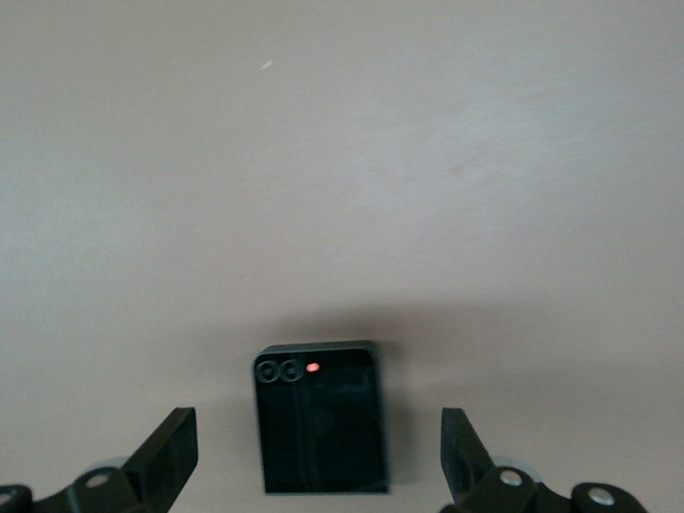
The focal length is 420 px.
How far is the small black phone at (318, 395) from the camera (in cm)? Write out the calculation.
Real size ≈ 7.8 cm
Edge pixels: (314, 343), (326, 492)
Size in the image = √((326 - 314)² + (492 - 343)²) = 149 px
Distance from the camera = focal length · real size / size in the image = 420 · 7.8 / 149 = 22.0 cm
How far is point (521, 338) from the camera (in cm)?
22.2
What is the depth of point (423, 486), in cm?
23.4
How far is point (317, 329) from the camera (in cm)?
23.8
